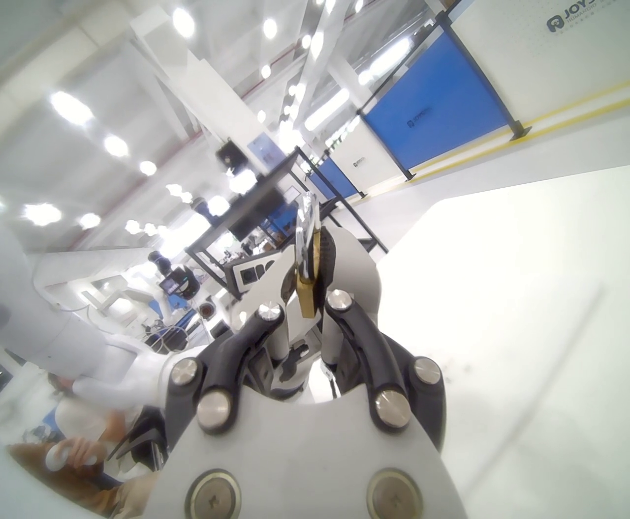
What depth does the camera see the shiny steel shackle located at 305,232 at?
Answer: Around 12.7 centimetres
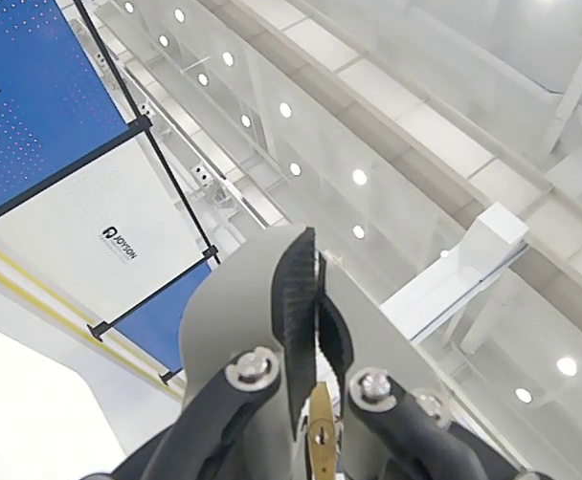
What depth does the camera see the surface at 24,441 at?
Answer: Around 49.0 centimetres
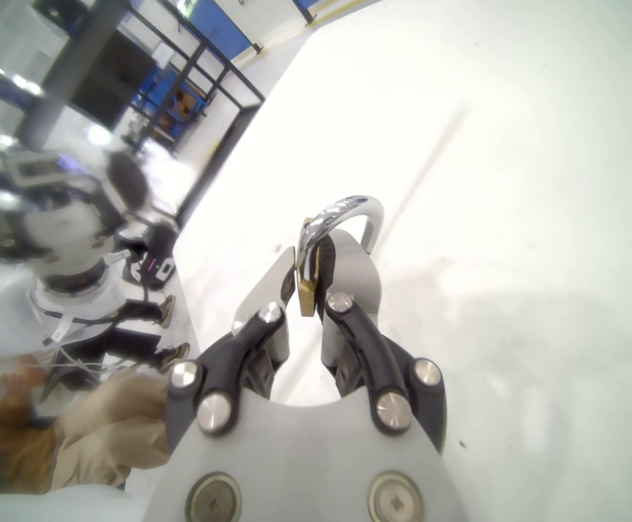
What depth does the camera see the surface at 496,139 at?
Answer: Around 15.7 centimetres
